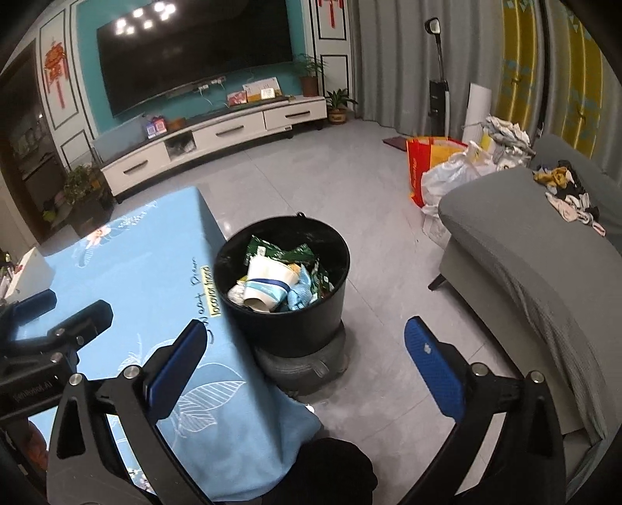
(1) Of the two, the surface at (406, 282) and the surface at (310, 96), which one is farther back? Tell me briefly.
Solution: The surface at (310, 96).
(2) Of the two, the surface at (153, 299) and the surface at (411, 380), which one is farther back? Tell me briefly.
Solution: The surface at (411, 380).
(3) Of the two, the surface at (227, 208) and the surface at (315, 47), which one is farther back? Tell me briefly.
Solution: The surface at (315, 47).
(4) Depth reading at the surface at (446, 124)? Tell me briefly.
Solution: 1.32 m, roughly.
